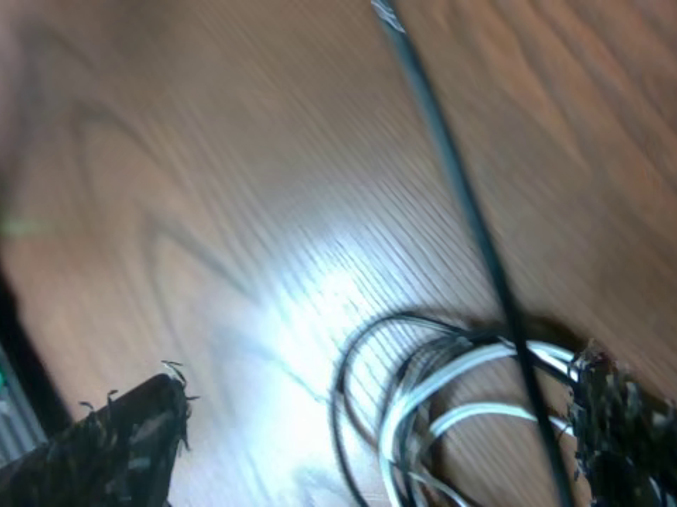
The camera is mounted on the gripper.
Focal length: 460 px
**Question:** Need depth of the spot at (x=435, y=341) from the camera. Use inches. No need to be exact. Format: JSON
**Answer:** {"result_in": 9}

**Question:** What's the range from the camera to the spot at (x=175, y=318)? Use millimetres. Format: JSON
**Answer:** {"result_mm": 314}

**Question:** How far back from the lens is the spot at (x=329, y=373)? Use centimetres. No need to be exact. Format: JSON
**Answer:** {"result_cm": 26}

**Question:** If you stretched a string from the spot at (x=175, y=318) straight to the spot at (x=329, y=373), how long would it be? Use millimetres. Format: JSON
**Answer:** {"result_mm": 119}

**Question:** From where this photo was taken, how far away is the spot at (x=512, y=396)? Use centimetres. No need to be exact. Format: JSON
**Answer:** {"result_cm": 22}

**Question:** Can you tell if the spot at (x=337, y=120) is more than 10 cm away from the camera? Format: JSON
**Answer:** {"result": true}

